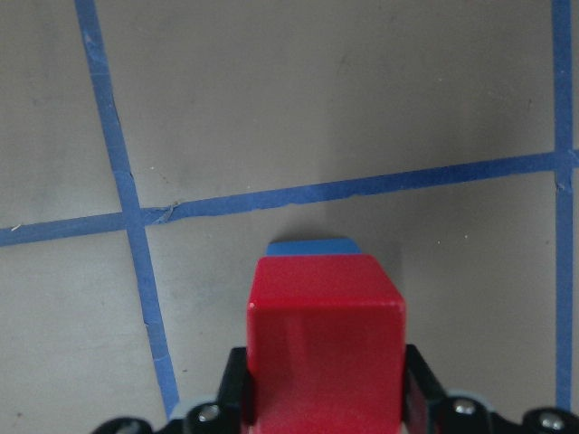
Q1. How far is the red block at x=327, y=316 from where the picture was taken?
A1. Looks like 13.0cm.

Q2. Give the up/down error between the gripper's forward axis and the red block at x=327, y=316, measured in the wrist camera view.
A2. Shift 3.1cm up to line up.

